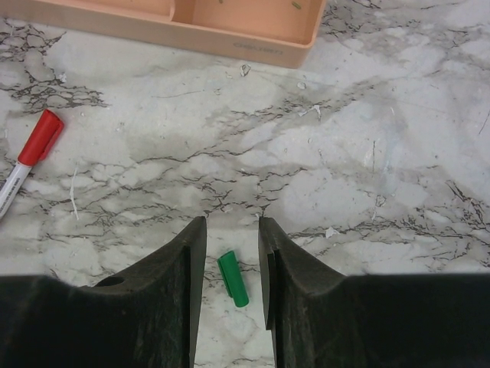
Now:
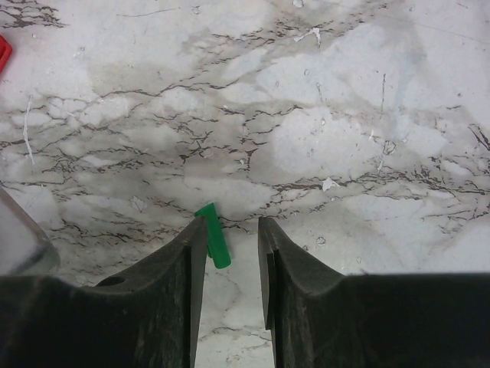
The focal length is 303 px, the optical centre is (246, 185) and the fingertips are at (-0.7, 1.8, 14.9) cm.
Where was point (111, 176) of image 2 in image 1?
[144, 229]
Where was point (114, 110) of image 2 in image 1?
[148, 173]
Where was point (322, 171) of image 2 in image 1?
[325, 221]
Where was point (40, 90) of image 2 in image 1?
[85, 157]
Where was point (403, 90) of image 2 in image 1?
[390, 154]
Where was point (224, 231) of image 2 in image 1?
[242, 274]
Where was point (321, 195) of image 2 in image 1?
[324, 241]
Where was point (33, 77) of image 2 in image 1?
[80, 147]
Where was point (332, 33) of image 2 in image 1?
[330, 109]
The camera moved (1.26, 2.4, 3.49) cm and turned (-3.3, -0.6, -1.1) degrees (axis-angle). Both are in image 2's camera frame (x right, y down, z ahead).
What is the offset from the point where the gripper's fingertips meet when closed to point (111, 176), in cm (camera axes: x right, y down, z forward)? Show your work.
In image 1: (144, 229)
Lens distortion: small
With the camera's turn undone = (144, 229) rotated by (3.3, 0.6, 1.1) degrees = (148, 209)
Shift in x = 148 - 111 = 37 px
Pixels from centre = 148 - 246 = -98 px
Depth = (focal length × move right - pixels from centre × move ahead) / shift = (303 × 1.26 - (-98) × 3.49) / 37 = (381.78 - (-342.02)) / 37 = 723.8 / 37 = 19.6 cm
Right of the camera = (x - centre x) × depth / focal length = (111 - 246) × 19.6 / 303 = -8.7 cm
Down from the camera = (y - centre y) × depth / focal length = (176 - 185) × 19.6 / 303 = -0.6 cm
Offset = (right, down, depth) - fingertips = (-8.7, -0.6, 19.6) - (-0.7, 1.8, 14.9) = (-8.0, -2.4, 4.7) cm
Would the fingertips close on that exact spot? no
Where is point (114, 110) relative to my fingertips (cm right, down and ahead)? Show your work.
In image 1: (148, 173)
Lens distortion: small
With the camera's turn undone = (148, 173) rotated by (3.3, 0.6, 1.1) degrees = (152, 154)
Shift in y = 154 - 110 = 44 px
Pixels from centre = 154 - 185 = -31 px
Depth = (focal length × move down - pixels from centre × move ahead) / shift = (303 × 2.4 - (-31) × 3.49) / 44 = (727.2 - (-108.19)) / 44 = 835.39 / 44 = 19.0 cm
Right of the camera ≈ -8.4 cm
Down from the camera ≈ -4.8 cm
Offset = (right, down, depth) - fingertips = (-8.4, -4.8, 19.0) - (-0.7, 1.8, 14.9) = (-7.7, -6.6, 4.1) cm
Would the fingertips close on that exact spot? no
